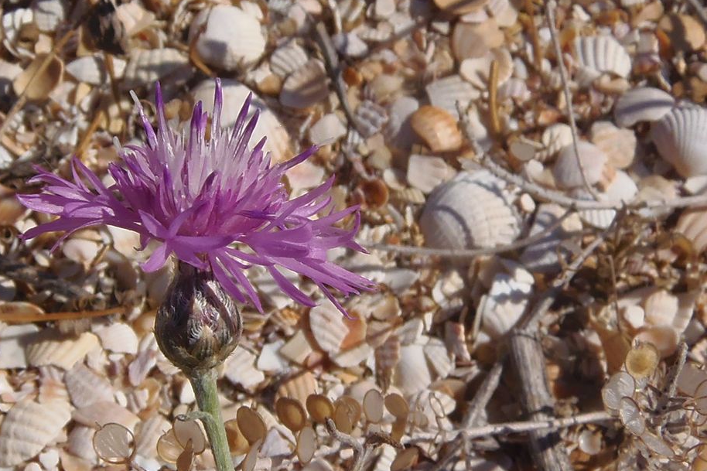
Which is at a greater distance from the camera, the ribbed shell located at (469,213) or the flower head?
The ribbed shell.
Looking at this photo, what's the depth of the point at (366,142) in centimetres?
About 22.8 cm.
How far away from the viewer does the point at (55,53) sit in centimetres?
About 22.0 cm.
